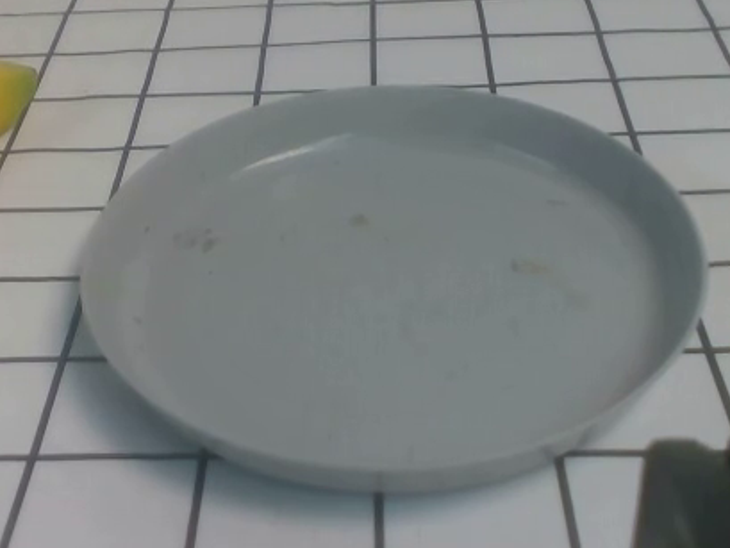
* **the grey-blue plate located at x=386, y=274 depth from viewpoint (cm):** 35.1
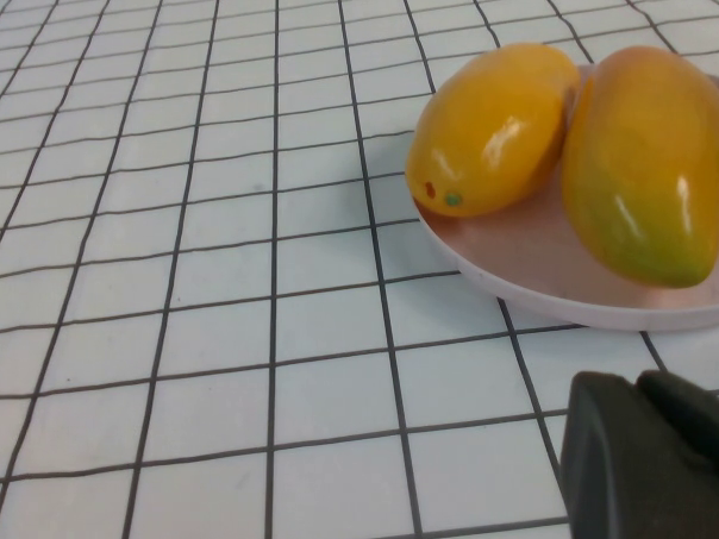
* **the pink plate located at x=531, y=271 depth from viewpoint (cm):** 30.9
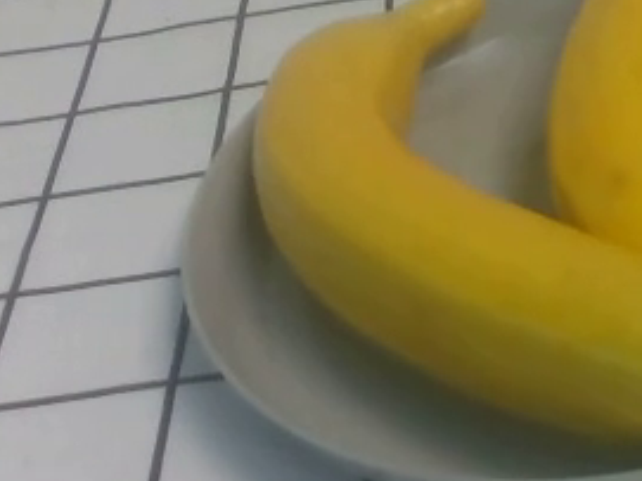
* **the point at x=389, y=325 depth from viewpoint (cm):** 29.5
